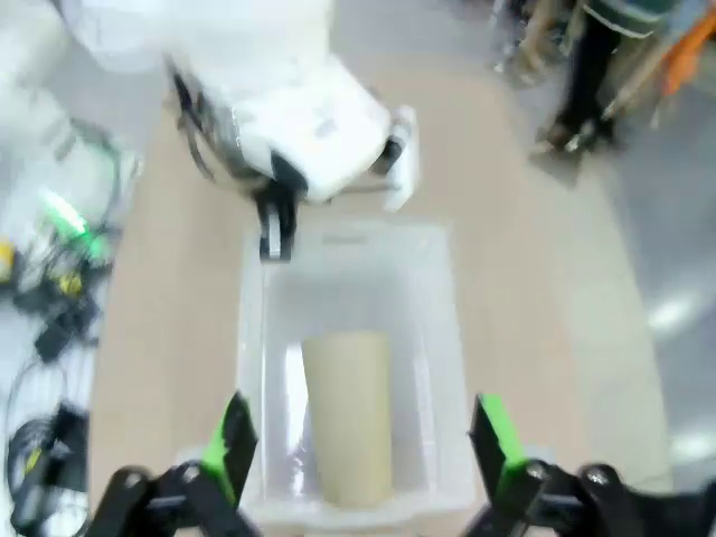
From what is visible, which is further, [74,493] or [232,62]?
[74,493]

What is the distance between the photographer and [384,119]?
0.869 feet

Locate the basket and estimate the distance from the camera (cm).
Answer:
[253,336], 44.4 cm

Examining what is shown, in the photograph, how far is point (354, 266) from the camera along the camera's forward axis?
0.483 meters

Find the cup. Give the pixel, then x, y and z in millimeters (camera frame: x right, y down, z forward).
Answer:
(348, 414), at (-11, 106, 308)

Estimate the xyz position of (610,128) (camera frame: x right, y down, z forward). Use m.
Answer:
(1.237, -0.760, 1.663)

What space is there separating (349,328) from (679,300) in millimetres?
1777

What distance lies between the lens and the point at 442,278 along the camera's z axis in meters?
0.484

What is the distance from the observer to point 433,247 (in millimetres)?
498

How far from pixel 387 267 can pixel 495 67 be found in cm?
198.1

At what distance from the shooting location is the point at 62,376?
52.9 centimetres

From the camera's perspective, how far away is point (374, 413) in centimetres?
31.6

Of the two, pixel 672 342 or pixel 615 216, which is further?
pixel 615 216

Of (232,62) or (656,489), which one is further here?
(656,489)

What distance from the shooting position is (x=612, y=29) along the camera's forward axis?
103.1 centimetres

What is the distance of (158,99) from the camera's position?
1.667 metres

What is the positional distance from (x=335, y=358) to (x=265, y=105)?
0.625 ft

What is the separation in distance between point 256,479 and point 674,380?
1.696m

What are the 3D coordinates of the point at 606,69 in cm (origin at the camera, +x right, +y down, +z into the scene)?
(97.9, -84.3, 126.2)
